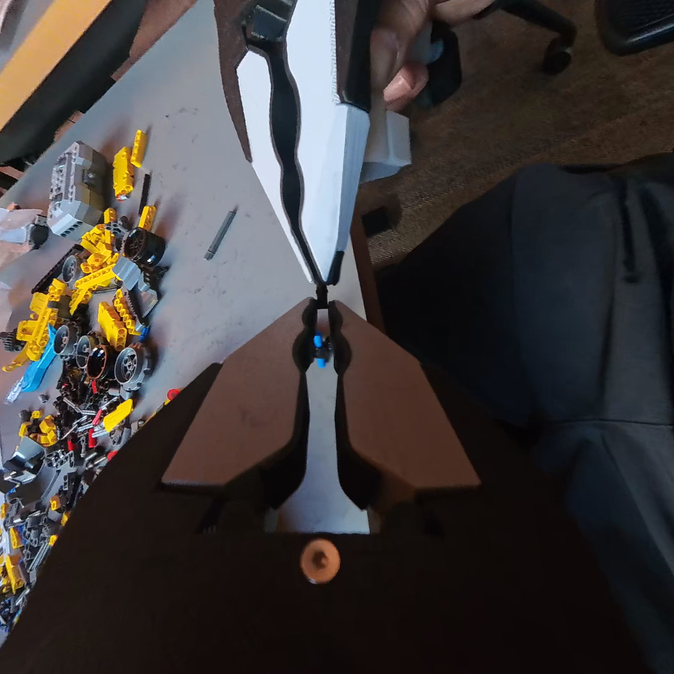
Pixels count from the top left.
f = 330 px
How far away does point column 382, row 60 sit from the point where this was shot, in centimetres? Its depth is about 12.1 cm.
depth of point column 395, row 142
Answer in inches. Point column 395, row 142 sits about 5.6 in away.
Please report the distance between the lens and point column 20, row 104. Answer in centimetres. That's 40.8 cm.
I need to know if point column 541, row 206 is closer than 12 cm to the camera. nope
